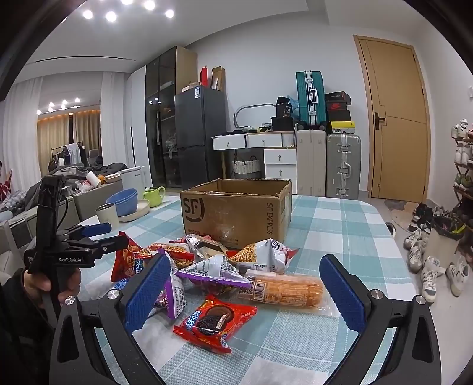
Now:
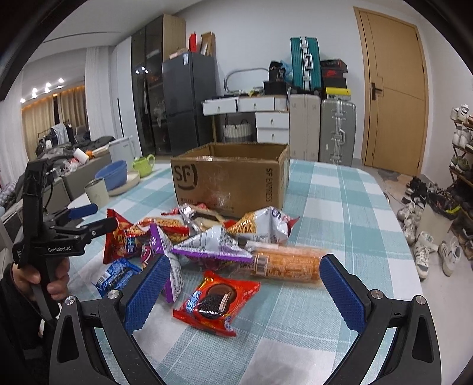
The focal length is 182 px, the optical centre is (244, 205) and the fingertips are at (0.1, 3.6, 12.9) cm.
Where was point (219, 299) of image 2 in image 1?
[217, 319]
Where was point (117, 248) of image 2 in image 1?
[125, 268]
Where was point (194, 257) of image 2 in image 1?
[197, 281]
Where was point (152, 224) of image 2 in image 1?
[160, 249]
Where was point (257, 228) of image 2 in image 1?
[257, 258]
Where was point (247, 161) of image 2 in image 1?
[250, 196]
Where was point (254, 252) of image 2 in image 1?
[253, 279]
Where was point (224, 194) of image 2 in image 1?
[229, 227]
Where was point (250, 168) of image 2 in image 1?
[253, 202]
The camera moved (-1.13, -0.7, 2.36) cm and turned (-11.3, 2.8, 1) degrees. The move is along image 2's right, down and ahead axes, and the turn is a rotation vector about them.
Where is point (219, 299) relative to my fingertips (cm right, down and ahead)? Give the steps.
Match in image 1: (217, 319)
Lens distortion: too large to triangulate
Depth by eye: about 17.8 cm
Right of the camera: about -2.8 cm
Down from the camera: about 10.2 cm
From the fingertips = (right, down, depth) - fingertips = (-2.8, 10.2, 17.8) - (0.1, 3.6, 12.9) = (-2.9, 6.6, 4.9) cm
Between the fingers? no
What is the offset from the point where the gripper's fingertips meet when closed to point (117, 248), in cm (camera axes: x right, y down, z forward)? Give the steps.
Match in image 1: (125, 268)
Lens distortion: too large to triangulate
Depth by eye: about 24.2 cm
Right of the camera: about -21.2 cm
Down from the camera: about 7.0 cm
From the fingertips = (right, down, depth) - fingertips = (-21.2, 7.0, 24.2) - (0.1, 3.6, 12.9) = (-21.3, 3.4, 11.3) cm
Between the fingers? no
